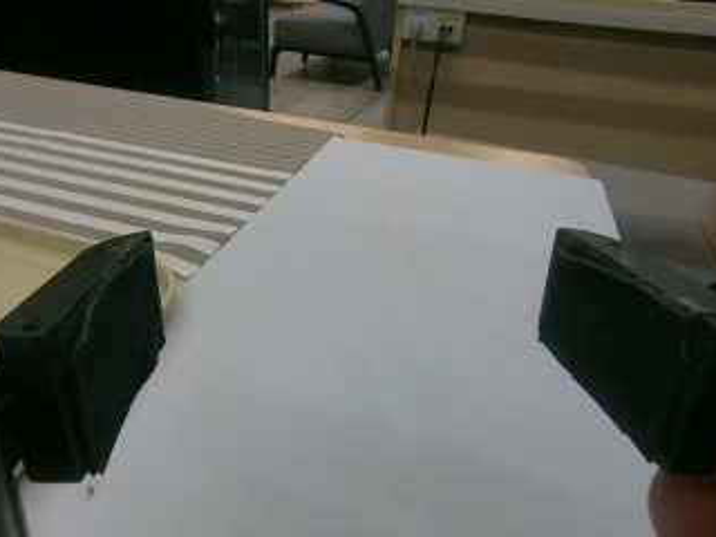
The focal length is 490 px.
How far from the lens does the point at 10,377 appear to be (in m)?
0.062

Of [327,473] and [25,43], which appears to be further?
[25,43]

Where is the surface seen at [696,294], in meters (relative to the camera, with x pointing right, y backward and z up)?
(0.050, -0.076, -0.004)

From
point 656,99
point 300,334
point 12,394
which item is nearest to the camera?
point 12,394

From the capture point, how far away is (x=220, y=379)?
19.9 centimetres

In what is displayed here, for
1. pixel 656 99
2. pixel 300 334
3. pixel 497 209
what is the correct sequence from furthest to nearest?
pixel 656 99
pixel 497 209
pixel 300 334

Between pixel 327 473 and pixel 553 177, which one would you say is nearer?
pixel 327 473

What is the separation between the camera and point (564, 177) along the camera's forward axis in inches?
16.14

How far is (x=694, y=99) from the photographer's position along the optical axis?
1338mm

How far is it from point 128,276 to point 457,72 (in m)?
1.489

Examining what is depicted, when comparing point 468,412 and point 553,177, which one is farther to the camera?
point 553,177

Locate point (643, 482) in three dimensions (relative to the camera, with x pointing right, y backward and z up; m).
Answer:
(0.101, -0.181, -0.076)

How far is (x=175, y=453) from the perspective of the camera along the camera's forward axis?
0.168 meters

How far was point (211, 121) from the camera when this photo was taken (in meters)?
0.460

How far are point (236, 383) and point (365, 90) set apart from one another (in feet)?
10.660

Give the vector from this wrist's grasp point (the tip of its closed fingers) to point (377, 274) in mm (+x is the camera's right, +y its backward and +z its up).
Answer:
(11, -159, 3)

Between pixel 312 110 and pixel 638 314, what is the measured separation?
2843 mm

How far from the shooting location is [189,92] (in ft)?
5.083

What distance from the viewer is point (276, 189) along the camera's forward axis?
1.142ft

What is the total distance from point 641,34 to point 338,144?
48.09 inches

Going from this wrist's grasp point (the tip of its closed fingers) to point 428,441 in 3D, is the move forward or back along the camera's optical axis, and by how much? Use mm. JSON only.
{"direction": "forward", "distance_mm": 72}

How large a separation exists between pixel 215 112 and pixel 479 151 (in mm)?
268

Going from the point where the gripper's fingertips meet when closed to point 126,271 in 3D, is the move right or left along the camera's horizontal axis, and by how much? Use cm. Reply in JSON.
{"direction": "left", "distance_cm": 3.9}

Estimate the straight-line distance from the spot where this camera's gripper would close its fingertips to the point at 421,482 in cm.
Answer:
9.2

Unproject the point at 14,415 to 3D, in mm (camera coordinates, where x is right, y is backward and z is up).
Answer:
(-48, -63, -20)

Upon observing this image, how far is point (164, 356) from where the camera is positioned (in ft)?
0.673

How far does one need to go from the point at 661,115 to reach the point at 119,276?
1.604m
